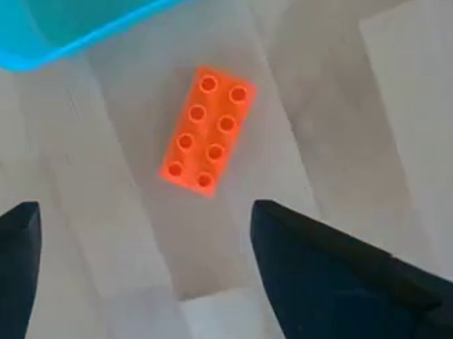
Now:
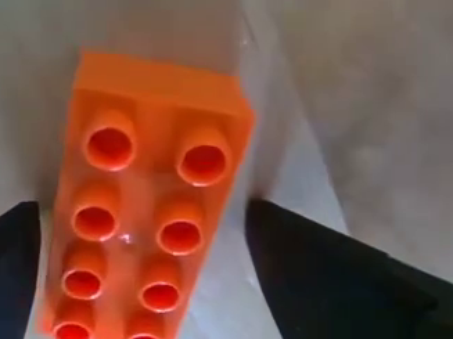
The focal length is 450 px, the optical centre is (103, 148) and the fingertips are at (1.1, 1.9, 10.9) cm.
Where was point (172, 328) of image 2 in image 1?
[220, 164]
